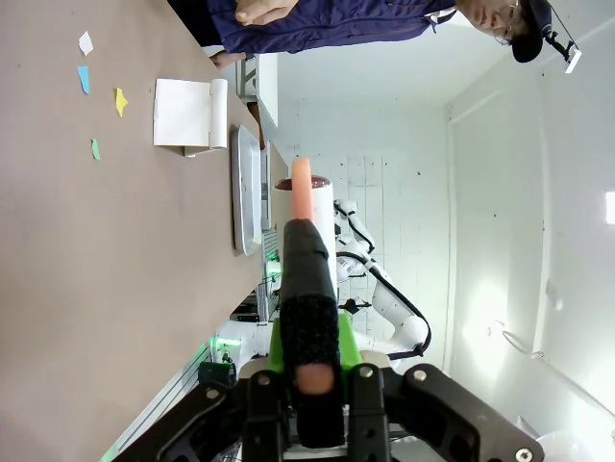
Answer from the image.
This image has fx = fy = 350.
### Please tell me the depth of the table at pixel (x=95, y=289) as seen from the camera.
approximately 314mm

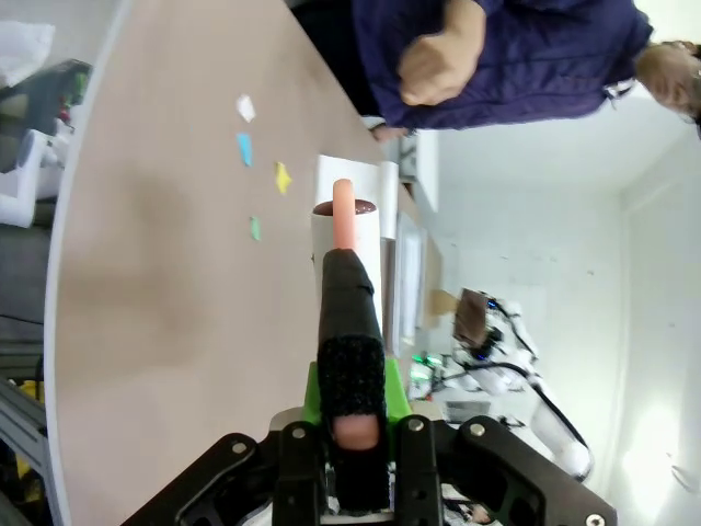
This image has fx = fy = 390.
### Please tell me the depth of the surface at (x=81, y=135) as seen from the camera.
approximately 181mm

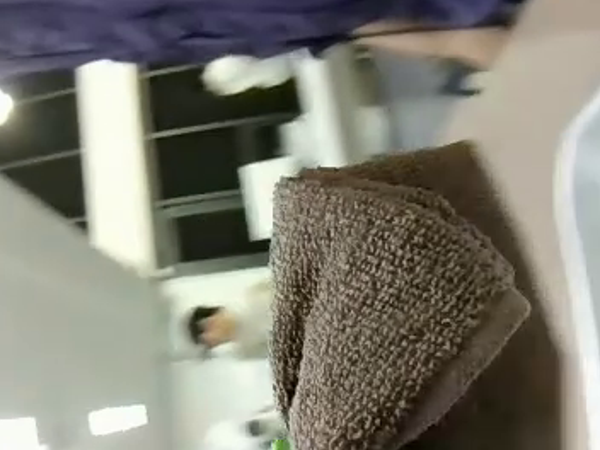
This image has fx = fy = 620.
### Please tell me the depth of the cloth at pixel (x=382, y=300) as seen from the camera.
approximately 112mm

